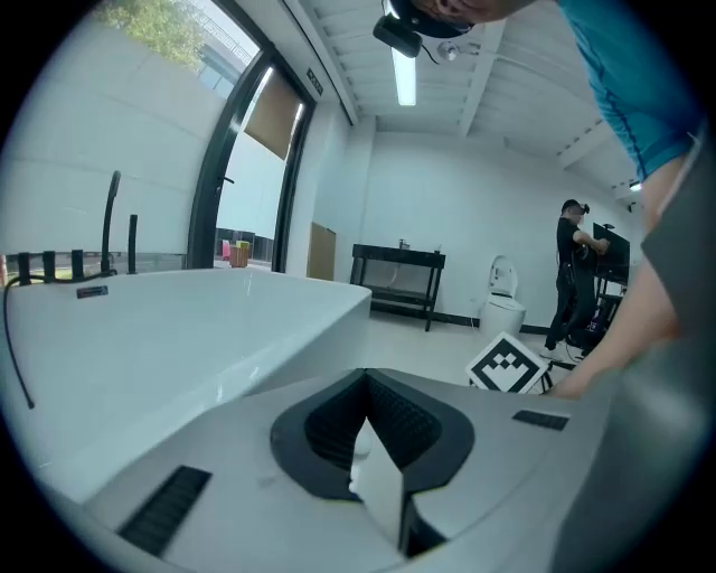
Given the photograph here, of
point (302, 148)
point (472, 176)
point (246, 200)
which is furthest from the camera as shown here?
point (472, 176)

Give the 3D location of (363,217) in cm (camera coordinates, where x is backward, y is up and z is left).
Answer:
(-230.1, 92.4, -1.2)

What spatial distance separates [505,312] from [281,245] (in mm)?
2548

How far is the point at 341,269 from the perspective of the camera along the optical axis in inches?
91.36

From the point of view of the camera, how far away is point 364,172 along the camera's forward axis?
6.912 feet

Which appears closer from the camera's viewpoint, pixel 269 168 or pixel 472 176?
pixel 269 168

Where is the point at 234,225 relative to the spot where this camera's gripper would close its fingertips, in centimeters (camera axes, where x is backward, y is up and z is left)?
(-106.4, 53.2, 107.2)

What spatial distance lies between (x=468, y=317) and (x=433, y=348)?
110.8 centimetres

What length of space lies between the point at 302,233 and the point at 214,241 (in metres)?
0.881

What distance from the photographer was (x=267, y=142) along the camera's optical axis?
1215mm

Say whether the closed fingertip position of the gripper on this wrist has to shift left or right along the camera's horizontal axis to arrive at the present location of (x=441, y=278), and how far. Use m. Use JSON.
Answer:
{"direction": "right", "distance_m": 1.073}

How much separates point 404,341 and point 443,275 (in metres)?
1.172

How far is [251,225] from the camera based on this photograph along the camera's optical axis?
1.342 m

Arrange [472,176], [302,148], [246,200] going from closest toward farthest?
[246,200], [302,148], [472,176]

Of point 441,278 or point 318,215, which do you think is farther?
point 441,278

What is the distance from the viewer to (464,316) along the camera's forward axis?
7.038 feet

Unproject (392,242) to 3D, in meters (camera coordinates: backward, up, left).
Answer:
(-2.303, 0.568, -0.418)

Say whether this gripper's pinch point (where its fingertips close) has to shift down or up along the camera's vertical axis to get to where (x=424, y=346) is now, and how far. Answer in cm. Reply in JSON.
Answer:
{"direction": "down", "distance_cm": 53.5}

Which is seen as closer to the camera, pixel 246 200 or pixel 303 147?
pixel 246 200

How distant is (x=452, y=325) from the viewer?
6.971 feet

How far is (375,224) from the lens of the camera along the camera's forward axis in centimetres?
232.8

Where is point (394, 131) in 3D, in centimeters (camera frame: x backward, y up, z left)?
(-210.5, 237.9, -50.4)

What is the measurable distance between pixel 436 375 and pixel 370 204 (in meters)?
2.225

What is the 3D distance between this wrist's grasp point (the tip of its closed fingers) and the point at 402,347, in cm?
143.4

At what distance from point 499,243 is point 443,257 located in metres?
1.090

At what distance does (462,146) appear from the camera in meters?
1.876

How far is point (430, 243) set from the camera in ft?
7.148
